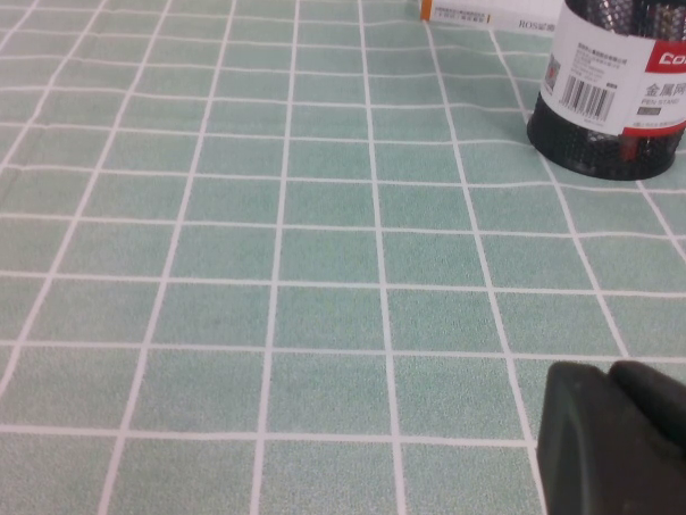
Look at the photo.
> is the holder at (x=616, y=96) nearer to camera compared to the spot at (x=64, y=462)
No
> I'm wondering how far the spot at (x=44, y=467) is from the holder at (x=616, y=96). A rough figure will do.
31 centimetres
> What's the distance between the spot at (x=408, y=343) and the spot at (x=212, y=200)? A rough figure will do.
14 centimetres
